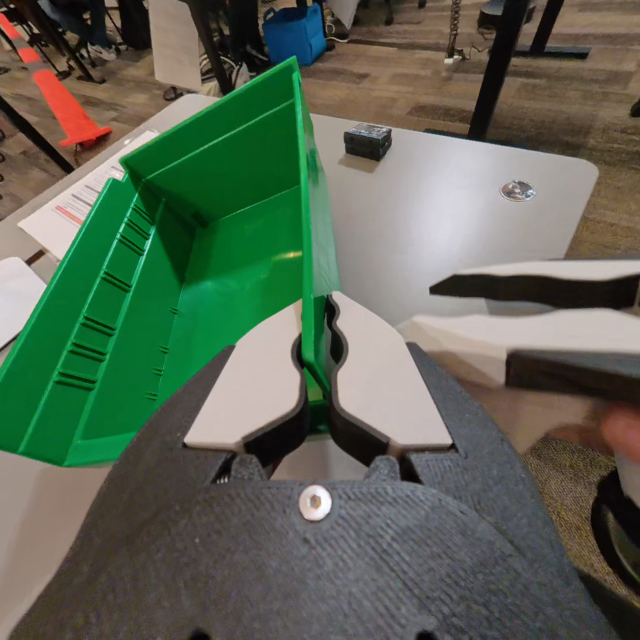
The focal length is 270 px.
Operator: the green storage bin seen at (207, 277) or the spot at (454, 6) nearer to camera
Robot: green storage bin seen at (207, 277)
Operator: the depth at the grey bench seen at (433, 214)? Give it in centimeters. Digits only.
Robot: 30.3
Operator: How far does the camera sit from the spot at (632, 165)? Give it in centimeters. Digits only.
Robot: 118.1
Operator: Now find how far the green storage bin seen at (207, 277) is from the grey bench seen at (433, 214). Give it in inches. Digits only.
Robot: 10.2
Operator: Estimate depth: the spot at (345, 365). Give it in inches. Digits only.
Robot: 3.4
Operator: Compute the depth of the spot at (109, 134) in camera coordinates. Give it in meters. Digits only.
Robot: 2.292
